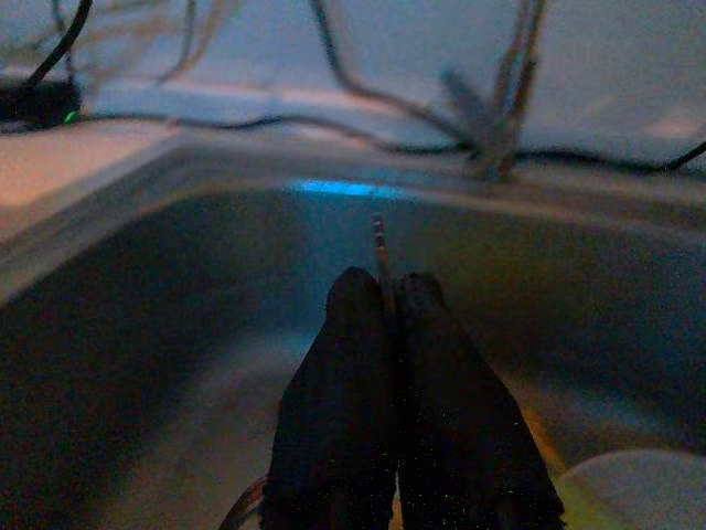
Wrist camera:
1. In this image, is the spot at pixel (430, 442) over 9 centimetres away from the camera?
No
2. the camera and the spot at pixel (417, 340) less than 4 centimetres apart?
No
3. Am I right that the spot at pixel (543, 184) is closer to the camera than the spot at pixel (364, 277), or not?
No
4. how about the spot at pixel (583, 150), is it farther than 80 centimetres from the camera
No
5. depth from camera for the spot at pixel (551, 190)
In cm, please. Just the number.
33.2
